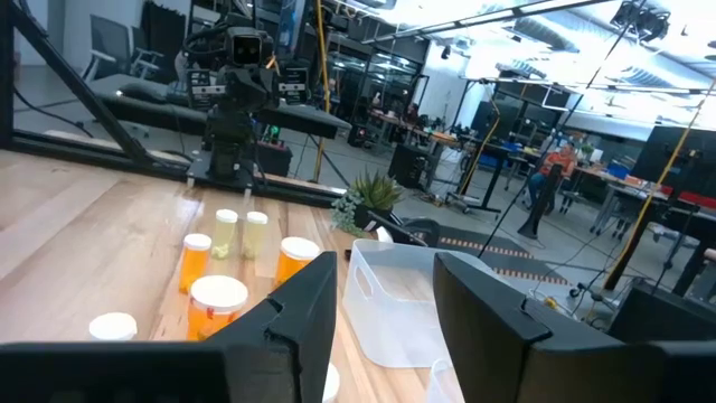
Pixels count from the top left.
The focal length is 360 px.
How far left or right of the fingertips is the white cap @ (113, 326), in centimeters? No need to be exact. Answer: 17 cm to the left
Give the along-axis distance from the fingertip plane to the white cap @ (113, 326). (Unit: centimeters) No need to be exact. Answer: 10 cm
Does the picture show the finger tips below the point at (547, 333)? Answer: no
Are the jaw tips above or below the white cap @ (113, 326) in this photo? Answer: above
